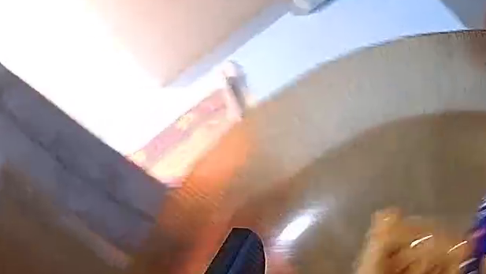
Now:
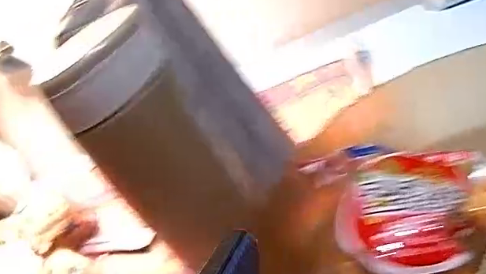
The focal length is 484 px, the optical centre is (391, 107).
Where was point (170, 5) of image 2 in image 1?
[10, 102]
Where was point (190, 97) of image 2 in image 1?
[40, 192]
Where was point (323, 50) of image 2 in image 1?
[205, 80]
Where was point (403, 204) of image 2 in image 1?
hidden
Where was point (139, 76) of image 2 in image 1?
out of view
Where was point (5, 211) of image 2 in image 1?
out of view
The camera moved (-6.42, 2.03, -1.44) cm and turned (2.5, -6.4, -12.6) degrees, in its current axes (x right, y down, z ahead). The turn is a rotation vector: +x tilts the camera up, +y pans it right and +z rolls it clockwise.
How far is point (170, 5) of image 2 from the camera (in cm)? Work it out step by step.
In image 1: (10, 102)
Lens distortion: too large to triangulate
Depth ≈ 26.8 cm
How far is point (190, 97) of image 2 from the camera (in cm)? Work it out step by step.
In image 1: (40, 192)
Lens distortion: too large to triangulate
Depth ≈ 24.0 cm
